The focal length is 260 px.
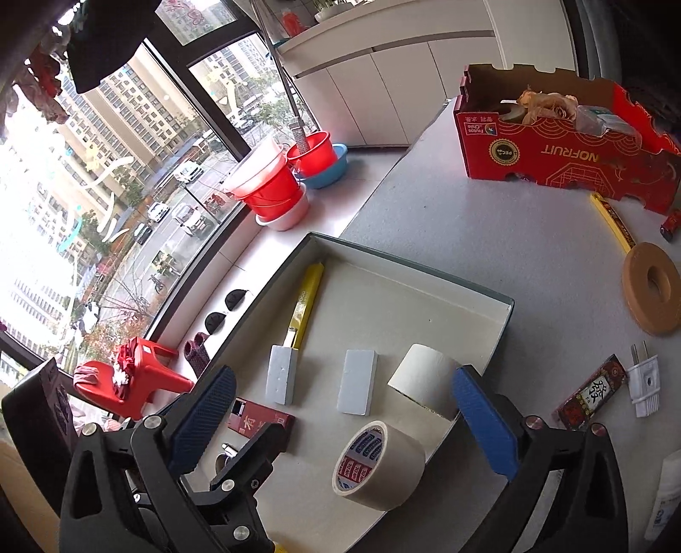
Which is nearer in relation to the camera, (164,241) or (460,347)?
(460,347)

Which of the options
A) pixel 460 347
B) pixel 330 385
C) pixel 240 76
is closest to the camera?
pixel 460 347

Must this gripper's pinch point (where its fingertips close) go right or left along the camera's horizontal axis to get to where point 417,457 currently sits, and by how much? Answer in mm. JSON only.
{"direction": "right", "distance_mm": 39}

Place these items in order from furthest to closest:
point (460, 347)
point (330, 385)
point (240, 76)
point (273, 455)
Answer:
point (240, 76)
point (330, 385)
point (460, 347)
point (273, 455)

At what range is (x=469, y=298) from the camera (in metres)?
0.175

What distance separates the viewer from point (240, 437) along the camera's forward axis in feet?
0.679

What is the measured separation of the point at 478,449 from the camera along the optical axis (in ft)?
0.443

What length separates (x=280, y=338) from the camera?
0.250m

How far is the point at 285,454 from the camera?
7.18 inches

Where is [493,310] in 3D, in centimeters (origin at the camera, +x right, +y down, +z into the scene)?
(10.6, 1.4, 16.5)

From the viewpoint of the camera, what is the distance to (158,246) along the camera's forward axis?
3.945ft

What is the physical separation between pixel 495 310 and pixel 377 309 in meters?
0.099

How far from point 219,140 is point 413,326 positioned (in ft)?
5.067

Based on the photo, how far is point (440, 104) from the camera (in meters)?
0.887

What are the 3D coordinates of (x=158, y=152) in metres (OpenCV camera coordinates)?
(-0.995, -0.746, 1.005)

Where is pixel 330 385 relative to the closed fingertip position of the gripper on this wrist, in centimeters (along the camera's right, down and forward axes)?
(-1.1, 4.0, 7.3)

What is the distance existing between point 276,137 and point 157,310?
4.226ft

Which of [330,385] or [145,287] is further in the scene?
[145,287]

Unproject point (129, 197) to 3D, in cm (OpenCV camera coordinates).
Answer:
(-114.7, -50.1, 98.5)

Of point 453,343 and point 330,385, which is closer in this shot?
point 453,343

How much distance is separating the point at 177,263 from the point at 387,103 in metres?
1.428

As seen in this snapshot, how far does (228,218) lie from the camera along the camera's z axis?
1387 millimetres

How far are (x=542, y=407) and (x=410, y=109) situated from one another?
1297 millimetres

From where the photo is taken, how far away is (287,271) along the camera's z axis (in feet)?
0.861

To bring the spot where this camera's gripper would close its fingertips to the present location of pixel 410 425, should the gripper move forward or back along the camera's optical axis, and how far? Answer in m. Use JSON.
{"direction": "forward", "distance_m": 0.033}

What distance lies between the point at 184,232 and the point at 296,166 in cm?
74.7

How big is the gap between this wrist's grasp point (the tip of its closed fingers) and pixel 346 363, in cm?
6.8
